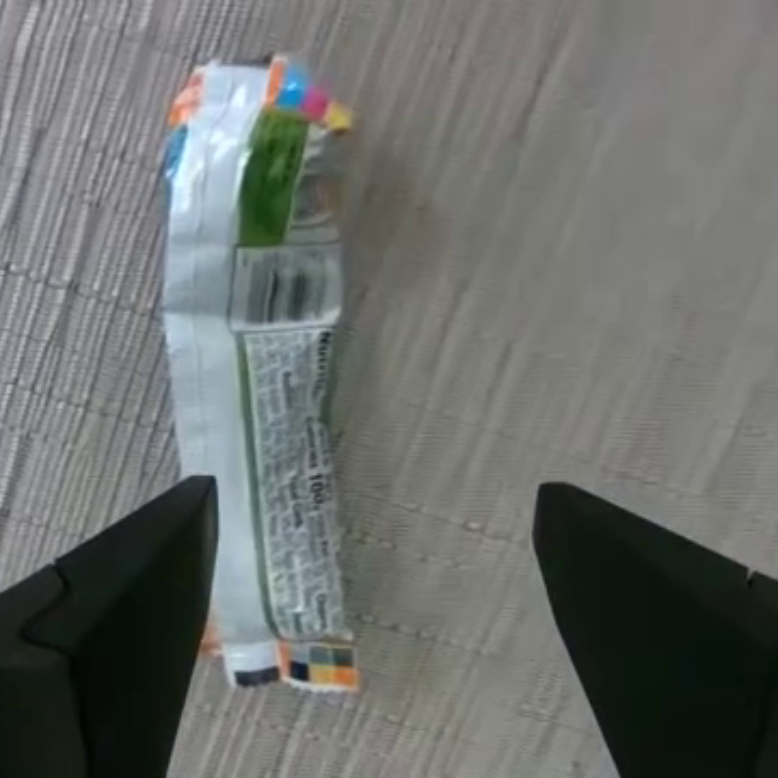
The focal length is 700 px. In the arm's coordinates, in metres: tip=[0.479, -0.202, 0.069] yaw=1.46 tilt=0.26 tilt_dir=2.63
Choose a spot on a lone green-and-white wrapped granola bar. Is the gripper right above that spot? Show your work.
Lone green-and-white wrapped granola bar: at (262, 368)
Where the gripper would land: (341, 444)
Gap right in the picture ≈ -0.019 m
Gap up in the picture ≈ 0.021 m
Picture right, in the arm's axes = (cos(yaw), sin(yaw)) = (cos(1.46), sin(1.46)) = (0.111, 0.994)
Picture up, in the arm's axes = (-sin(yaw), cos(yaw)) = (-0.994, 0.111)
Move = gap right × picture right + gap up × picture up = -0.019 × (0.111, 0.994) + 0.021 × (-0.994, 0.111) = (-0.023, -0.017) m
Goal = tip + move = (0.479, -0.202) + (-0.023, -0.017) = (0.456, -0.219) m
Distance to move = √((-0.023)² + (-0.017)²) = 0.029 m
Lined up (within 0.02 m)? 0.029 ≥ 0.02, so no
